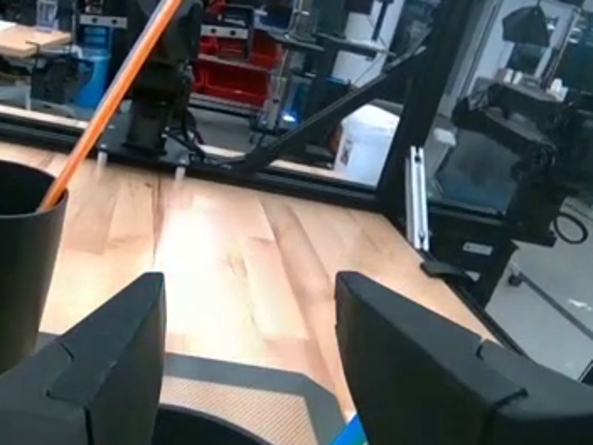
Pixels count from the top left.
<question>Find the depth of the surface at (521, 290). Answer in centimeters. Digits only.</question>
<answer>332.2</answer>
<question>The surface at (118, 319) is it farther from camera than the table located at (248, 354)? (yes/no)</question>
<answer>no</answer>
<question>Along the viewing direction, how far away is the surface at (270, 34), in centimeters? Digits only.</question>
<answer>445.7</answer>
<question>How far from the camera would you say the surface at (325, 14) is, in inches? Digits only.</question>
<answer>187.1</answer>
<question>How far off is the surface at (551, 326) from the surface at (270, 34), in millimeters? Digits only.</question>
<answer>2929</answer>
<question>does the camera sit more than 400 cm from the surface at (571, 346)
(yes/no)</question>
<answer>no</answer>
